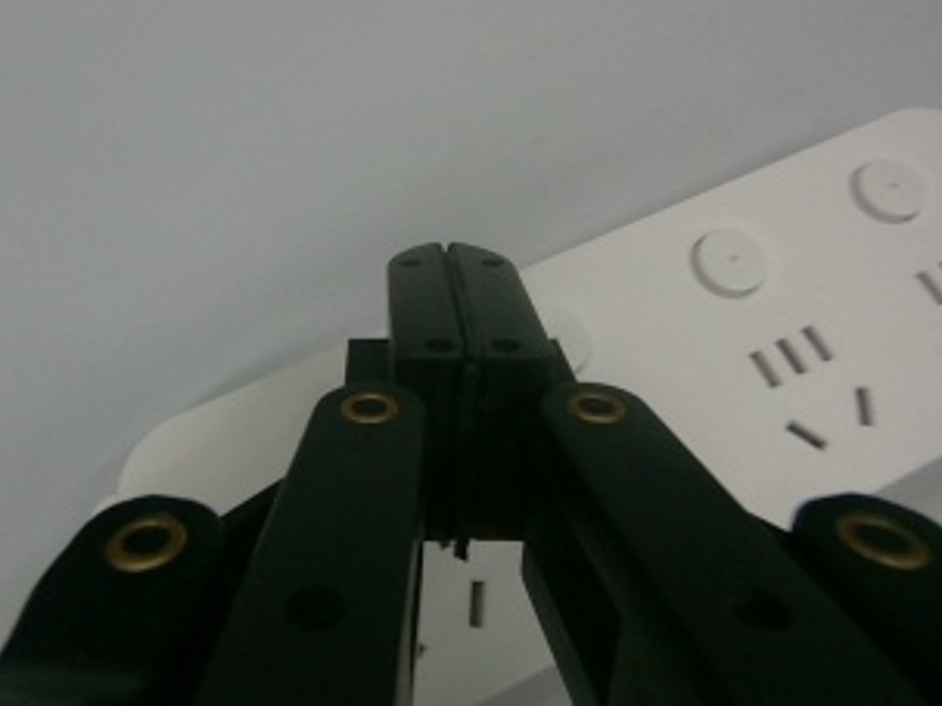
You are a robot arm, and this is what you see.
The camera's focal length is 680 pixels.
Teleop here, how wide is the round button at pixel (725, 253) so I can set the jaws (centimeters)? Approximately 1.4 centimeters.
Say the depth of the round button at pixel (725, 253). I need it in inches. Approximately 5.5 inches.
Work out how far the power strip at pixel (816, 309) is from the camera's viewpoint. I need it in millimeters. Approximately 137 millimeters.
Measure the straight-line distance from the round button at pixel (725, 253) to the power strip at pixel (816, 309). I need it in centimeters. Approximately 2.1 centimeters.
